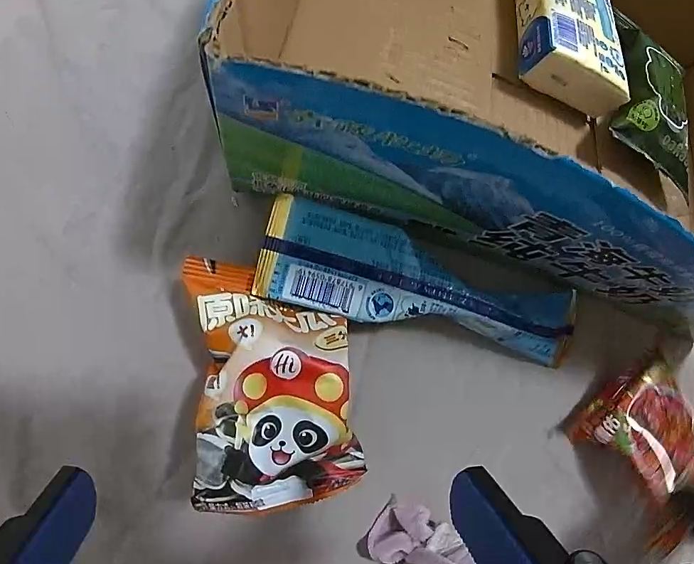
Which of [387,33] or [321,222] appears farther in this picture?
[387,33]

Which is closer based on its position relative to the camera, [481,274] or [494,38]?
[481,274]

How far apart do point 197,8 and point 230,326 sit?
0.231m

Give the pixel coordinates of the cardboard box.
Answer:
(410, 165)

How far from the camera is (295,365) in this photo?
0.606 feet

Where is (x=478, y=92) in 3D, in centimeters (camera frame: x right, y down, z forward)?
(9.1, -12.7, 26.3)

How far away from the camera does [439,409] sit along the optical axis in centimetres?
22.4

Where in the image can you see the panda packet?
[275,421]

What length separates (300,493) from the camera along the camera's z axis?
6.75 inches

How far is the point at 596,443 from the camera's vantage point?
23.9 cm

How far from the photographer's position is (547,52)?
0.221 meters

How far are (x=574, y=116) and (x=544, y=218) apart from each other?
0.170 metres

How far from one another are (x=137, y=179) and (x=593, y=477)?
1.099ft

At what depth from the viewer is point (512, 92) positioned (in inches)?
10.57

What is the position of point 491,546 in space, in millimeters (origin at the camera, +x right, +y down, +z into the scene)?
(36, 58, 83)

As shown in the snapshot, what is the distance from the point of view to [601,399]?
0.774 ft

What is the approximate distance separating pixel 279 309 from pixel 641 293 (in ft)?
0.679

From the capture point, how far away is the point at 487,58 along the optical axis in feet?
0.888

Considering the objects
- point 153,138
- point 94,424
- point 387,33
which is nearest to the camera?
point 94,424
